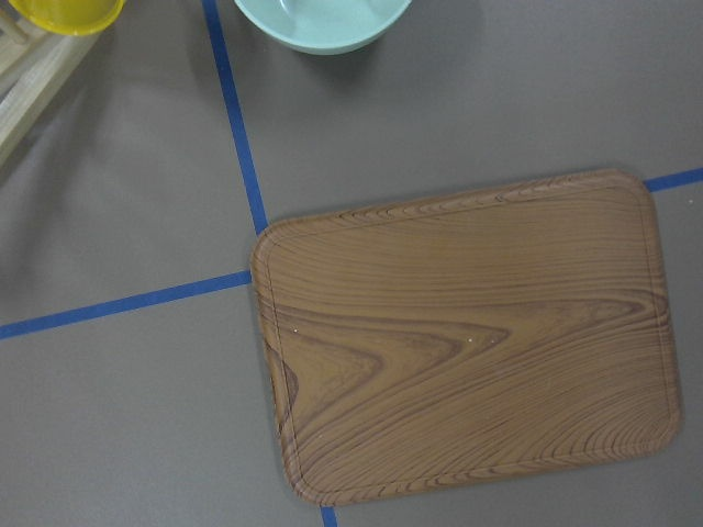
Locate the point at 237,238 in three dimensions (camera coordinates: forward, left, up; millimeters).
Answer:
(386, 86, 21)

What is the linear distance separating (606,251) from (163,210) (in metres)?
0.330

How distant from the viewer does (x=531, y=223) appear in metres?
0.373

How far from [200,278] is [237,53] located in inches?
6.76

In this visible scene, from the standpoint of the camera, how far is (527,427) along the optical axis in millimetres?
372

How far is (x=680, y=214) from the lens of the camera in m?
0.386

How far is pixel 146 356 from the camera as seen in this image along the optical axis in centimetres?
38.7

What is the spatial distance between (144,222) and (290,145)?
125 mm

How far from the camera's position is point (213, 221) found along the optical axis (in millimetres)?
386

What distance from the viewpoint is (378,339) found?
1.230 ft

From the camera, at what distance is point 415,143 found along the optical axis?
1.264 ft

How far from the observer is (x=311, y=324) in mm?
376

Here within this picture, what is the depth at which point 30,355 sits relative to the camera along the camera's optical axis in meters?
0.387

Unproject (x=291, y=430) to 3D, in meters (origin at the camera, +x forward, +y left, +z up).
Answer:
(0.380, 0.045, -0.122)

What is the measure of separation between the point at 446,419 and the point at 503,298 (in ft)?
0.321

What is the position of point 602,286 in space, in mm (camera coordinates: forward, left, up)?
(371, -182, -14)

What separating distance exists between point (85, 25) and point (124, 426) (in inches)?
11.25

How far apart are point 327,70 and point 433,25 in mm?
86
